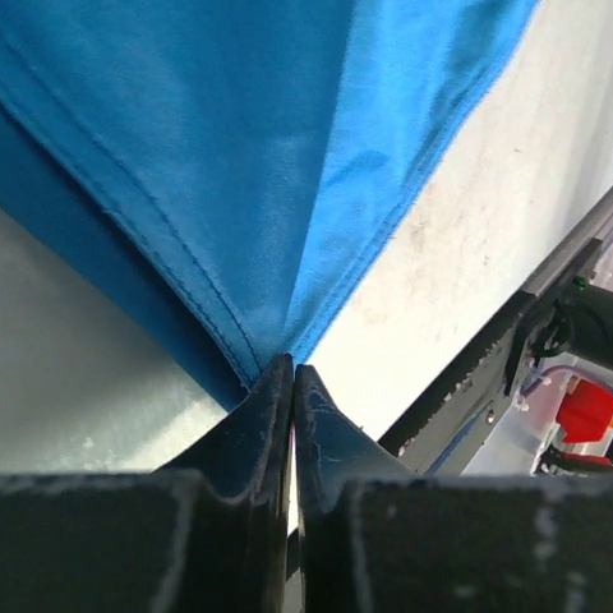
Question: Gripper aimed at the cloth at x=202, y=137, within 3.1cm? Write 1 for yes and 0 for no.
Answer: 0

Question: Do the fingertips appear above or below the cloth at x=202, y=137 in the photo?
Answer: below

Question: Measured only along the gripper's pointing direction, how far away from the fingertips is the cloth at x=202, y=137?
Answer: 0.014m

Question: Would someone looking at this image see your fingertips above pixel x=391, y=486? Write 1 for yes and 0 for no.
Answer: 1

